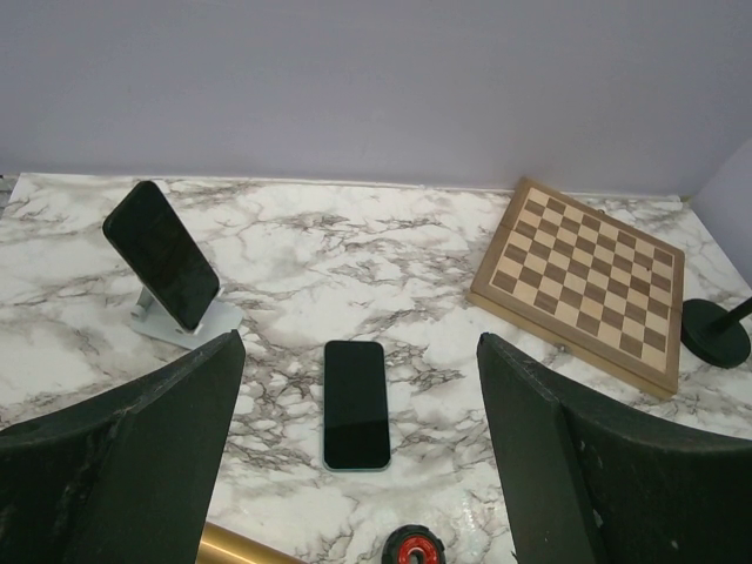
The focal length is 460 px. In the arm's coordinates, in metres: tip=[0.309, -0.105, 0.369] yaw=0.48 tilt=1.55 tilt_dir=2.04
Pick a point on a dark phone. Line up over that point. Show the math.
Dark phone: pixel (165, 253)
Going straight down, the gripper lands at: (293, 543)
Gap right in the image ≈ -0.152 m
Gap up in the image ≈ 0.218 m
Image right, in the arm's axes = (cos(yaw), sin(yaw)) = (cos(0.48), sin(0.48)) = (0.887, 0.462)
Image up, in the arm's axes = (-sin(yaw), cos(yaw)) = (-0.462, 0.887)
Move = gap right · image right + gap up · image up = -0.152 · (0.887, 0.462) + 0.218 · (-0.462, 0.887) = (-0.236, 0.123) m
Goal = tip + move = (0.309, -0.105) + (-0.236, 0.123) = (0.073, 0.018) m
Length of the move = √((-0.236)² + 0.123²) = 0.266 m
Lined up before moving (within 0.02 m)? 0.266 ≥ 0.02, so no
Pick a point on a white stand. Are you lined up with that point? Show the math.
White stand: pixel (220, 319)
Going straight down, the gripper lands at: (293, 543)
Gap right in the image ≈ -0.109 m
Gap up in the image ≈ 0.225 m
Image right, in the arm's axes = (cos(yaw), sin(yaw)) = (cos(0.48), sin(0.48)) = (0.887, 0.462)
Image up, in the arm's axes = (-sin(yaw), cos(yaw)) = (-0.462, 0.887)
Move = gap right · image right + gap up · image up = -0.109 · (0.887, 0.462) + 0.225 · (-0.462, 0.887) = (-0.201, 0.149) m
Goal = tip + move = (0.309, -0.105) + (-0.201, 0.149) = (0.108, 0.044) m
Length of the move = √((-0.201)² + 0.149²) = 0.250 m
Lined up (within 0.02 m)? 0.250 ≥ 0.02, so no
